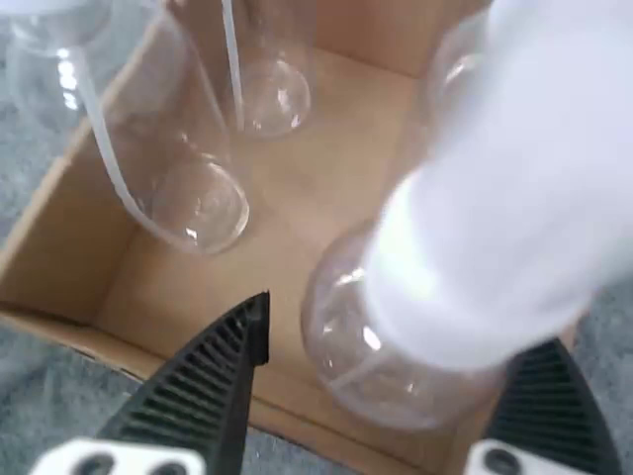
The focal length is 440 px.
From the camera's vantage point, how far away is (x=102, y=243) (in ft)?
0.582

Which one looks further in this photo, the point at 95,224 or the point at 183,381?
the point at 95,224

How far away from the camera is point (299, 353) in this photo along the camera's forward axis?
0.612ft

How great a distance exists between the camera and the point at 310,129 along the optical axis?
219 millimetres

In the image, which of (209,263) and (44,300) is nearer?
(44,300)

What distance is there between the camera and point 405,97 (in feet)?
0.735

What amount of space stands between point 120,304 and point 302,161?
0.339 feet

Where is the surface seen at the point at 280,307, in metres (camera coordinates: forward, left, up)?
(0.192, 0.020, -0.030)

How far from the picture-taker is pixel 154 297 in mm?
194

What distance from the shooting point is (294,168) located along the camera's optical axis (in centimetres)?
21.3

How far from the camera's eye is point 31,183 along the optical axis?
0.631 ft

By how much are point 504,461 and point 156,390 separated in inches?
2.56

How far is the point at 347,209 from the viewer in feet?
0.677

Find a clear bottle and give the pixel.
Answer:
[396,386]

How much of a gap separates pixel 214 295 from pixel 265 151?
2.86 inches

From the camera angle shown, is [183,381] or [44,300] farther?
[44,300]

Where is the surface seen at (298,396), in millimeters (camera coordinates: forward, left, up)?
(182, 11, -64)

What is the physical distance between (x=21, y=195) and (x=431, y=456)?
0.651ft
